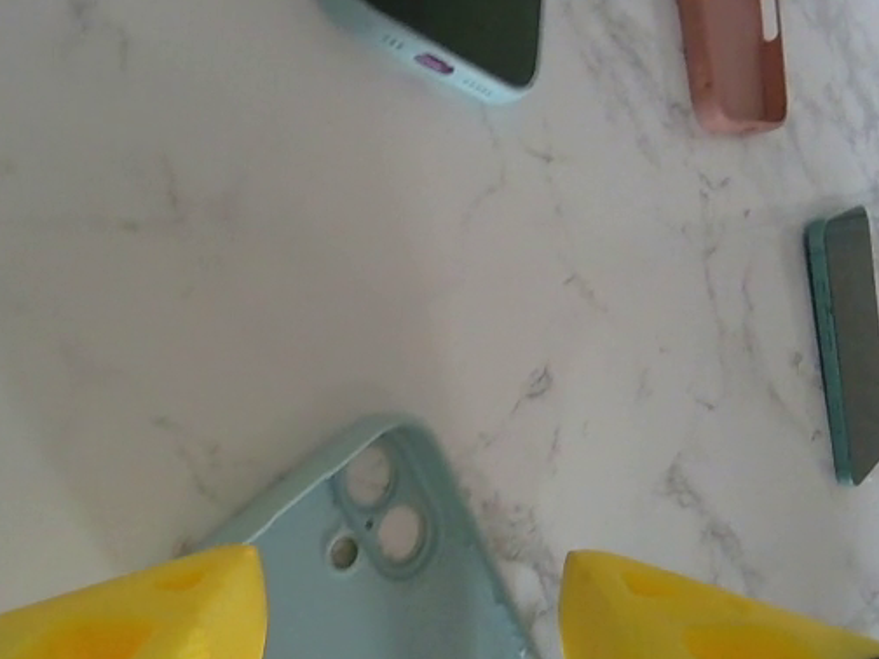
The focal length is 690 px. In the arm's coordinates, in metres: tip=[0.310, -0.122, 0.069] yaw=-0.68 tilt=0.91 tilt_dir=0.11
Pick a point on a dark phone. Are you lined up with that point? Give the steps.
Dark phone: pixel (473, 4)
Going straight down, the gripper lands at: (224, 531)
Offset right in the image ≈ 0.060 m
Offset up in the image ≈ 0.133 m
Image right, in the arm's axes = (cos(yaw), sin(yaw)) = (cos(-0.68), sin(-0.68)) = (0.778, -0.629)
Image up, in the arm's axes = (-sin(yaw), cos(yaw)) = (0.629, 0.778)
Move = offset right × image right + offset up × image up = 0.060 × (0.778, -0.629) + 0.133 × (0.629, 0.778) = (0.130, 0.066) m
Target = tip + move = (0.310, -0.122) + (0.130, 0.066) = (0.440, -0.056) m
Length of the move = √(0.130² + 0.066²) = 0.146 m
Lined up (within 0.02 m)? 0.146 ≥ 0.02, so no
